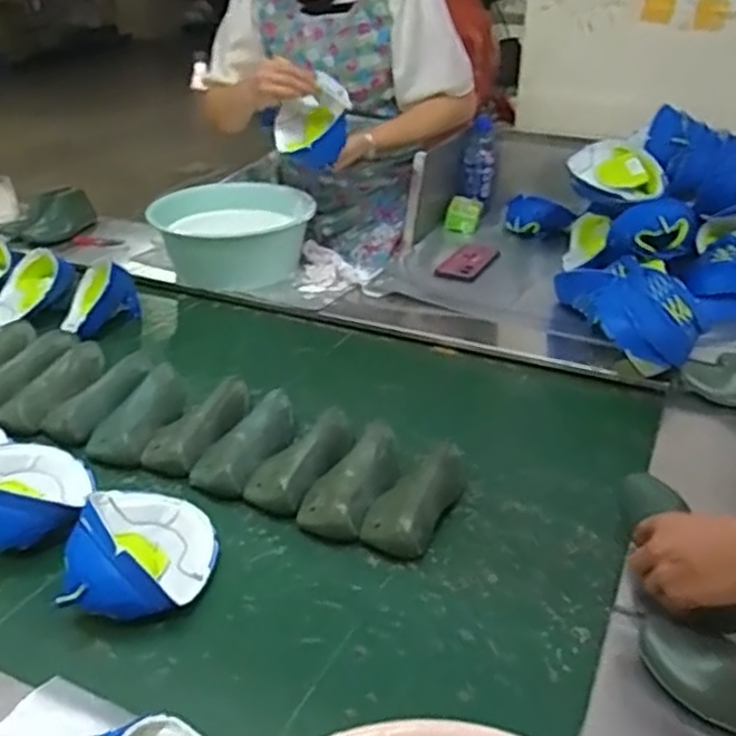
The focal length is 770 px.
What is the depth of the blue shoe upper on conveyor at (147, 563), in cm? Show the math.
Edges: (63, 555), (218, 555)
Actual size parallel to the image plane ≈ 16.0 cm
Size in the image = 218 - 63 = 155 px
Distance = focal length * actual size / size in the image = 770 * 16.0 / 155 = 79.5 cm
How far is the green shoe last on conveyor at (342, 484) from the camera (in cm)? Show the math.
Edges: (389, 425), (316, 535)
Actual size parallel to the image plane ≈ 15.8 cm
Size in the image = sqrt((389 - 316)^2 + (535 - 425)^2) = 132 px
Distance = focal length * actual size / size in the image = 770 * 15.8 / 132 = 92.2 cm
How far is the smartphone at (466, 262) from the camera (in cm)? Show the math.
Edges: (434, 275), (499, 251)
Actual size parallel to the image plane ≈ 13.5 cm
Size in the image = sqrt((499 - 434)^2 + (275 - 251)^2) = 69 px
Distance = focal length * actual size / size in the image = 770 * 13.5 / 69 = 150.7 cm
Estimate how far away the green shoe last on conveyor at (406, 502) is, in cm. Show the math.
Edges: (452, 443), (383, 553)
Actual size parallel to the image plane ≈ 15.1 cm
Size in the image = sqrt((452 - 383)^2 + (553 - 443)^2) = 130 px
Distance = focal length * actual size / size in the image = 770 * 15.1 / 130 = 89.4 cm
